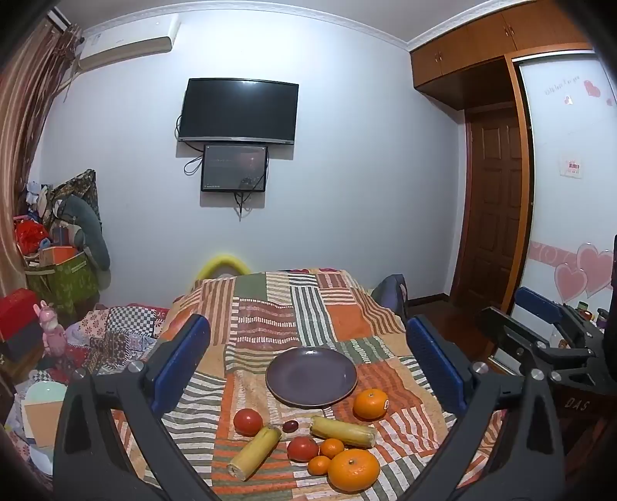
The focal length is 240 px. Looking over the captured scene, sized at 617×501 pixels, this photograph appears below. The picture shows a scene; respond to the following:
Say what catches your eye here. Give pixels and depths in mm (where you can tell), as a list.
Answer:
- patchwork cloth (269,308): 709 mm
- plate (310,376): 459 mm
- big orange (353,469)

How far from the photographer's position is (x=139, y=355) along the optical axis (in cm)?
62.5

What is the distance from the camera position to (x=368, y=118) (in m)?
1.562

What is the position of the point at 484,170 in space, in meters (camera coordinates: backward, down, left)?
(-1.678, -0.736, -1.638)

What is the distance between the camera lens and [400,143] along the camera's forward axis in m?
1.691

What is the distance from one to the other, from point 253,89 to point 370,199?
113.5 cm

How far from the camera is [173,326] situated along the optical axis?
56.0 centimetres

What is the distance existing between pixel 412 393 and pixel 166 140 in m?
1.682

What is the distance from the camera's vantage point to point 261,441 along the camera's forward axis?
0.863 feet

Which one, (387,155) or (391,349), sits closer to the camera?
(391,349)

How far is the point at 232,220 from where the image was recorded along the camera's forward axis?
1.440 metres

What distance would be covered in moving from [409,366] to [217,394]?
43.1 centimetres

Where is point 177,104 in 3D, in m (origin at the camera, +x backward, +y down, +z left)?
(-1.145, -0.929, 0.844)

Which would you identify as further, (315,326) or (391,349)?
(315,326)

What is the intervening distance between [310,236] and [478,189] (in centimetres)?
167.2

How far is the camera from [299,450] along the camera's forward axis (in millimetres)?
247

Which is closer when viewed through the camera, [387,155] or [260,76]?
[260,76]

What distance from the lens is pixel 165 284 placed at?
1371mm
